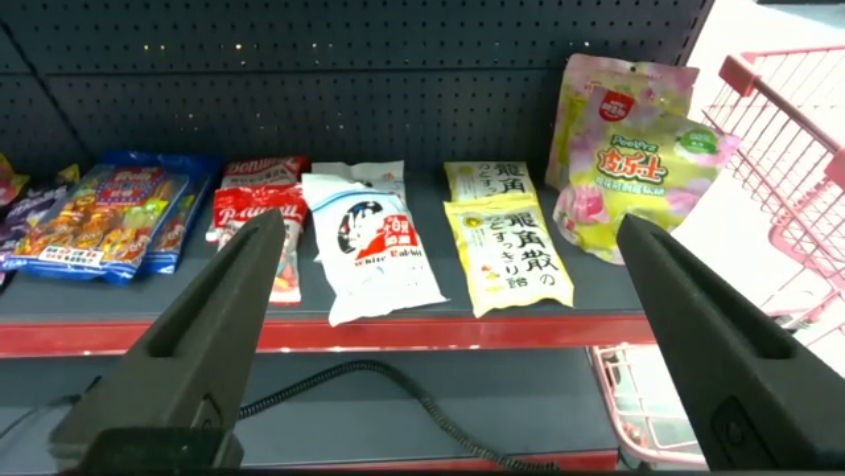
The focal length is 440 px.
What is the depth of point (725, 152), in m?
0.442
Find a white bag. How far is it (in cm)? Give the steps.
Pixel: (379, 275)
Edges: (319, 250), (413, 229)
Apparent size = sqrt((413 - 319)^2 + (250 - 229)^2) = 96 px
Actual size ≈ 11.1 cm
Distance = focal length * actual size / apparent size = 440 * 11.1 / 96 = 50.9 cm
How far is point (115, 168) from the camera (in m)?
0.593
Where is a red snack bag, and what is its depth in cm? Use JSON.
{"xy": [242, 202], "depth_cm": 55.1}
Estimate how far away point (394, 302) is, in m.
0.465
